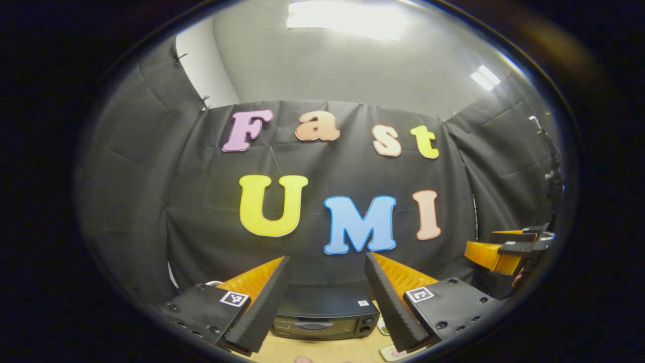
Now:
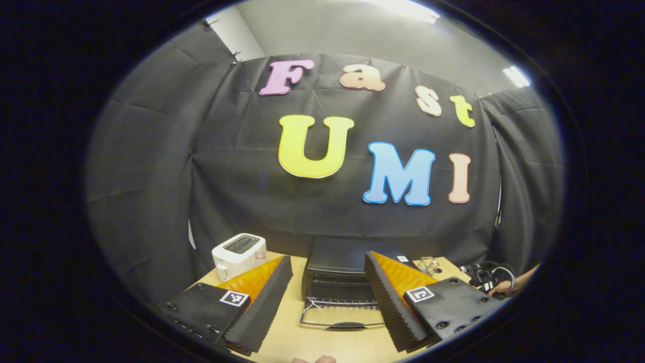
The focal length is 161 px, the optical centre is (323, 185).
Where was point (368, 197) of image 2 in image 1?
[329, 250]
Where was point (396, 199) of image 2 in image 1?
[358, 249]
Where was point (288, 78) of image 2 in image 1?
[248, 133]
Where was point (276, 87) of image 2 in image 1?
[237, 143]
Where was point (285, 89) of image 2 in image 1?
[245, 145]
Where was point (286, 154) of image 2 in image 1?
[247, 214]
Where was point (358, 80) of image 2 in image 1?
[312, 131]
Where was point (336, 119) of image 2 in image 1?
[291, 177]
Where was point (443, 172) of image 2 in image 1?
[407, 214]
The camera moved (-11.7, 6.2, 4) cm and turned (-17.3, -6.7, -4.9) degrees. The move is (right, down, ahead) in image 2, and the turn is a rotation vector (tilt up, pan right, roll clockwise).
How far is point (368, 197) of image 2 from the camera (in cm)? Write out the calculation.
Match in image 1: (329, 250)
Lens distortion: too large to triangulate
Depth by eye ~ 71.3 cm
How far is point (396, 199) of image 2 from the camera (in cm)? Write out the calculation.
Match in image 1: (358, 249)
Lens distortion: too large to triangulate
Depth by eye ~ 70.5 cm
